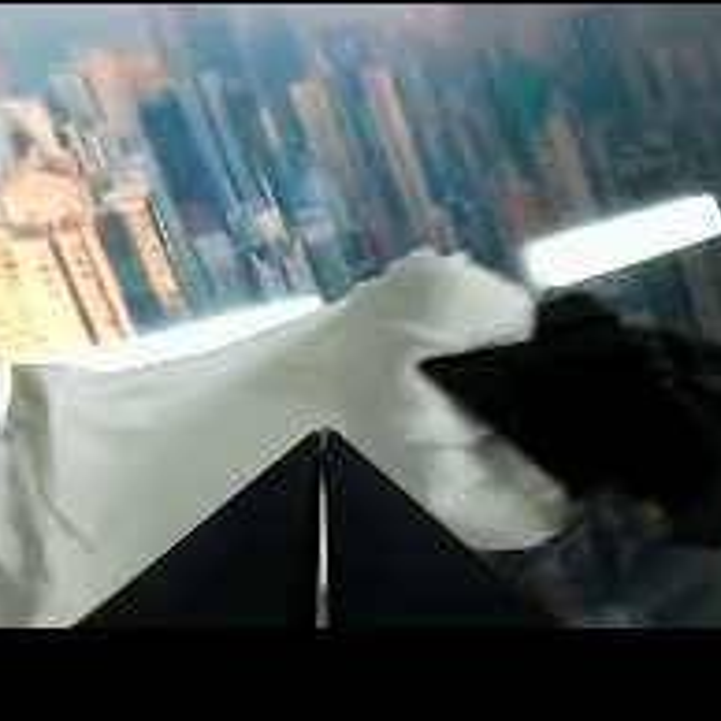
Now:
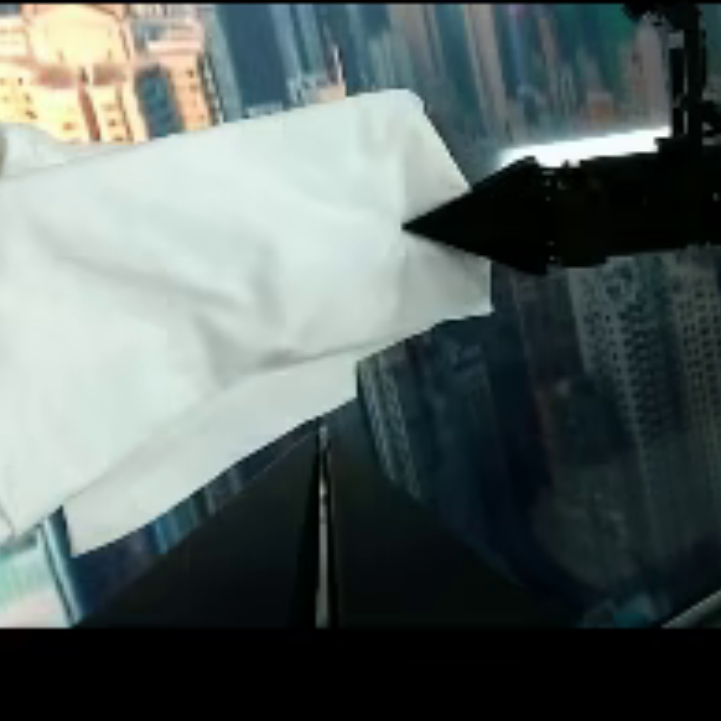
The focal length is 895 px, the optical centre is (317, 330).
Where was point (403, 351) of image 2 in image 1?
hidden
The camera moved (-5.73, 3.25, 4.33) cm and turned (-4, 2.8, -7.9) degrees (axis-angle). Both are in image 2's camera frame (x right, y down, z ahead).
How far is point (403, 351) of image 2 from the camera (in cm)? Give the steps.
In image 1: hidden, so can't triangulate
Depth ≈ 52.9 cm
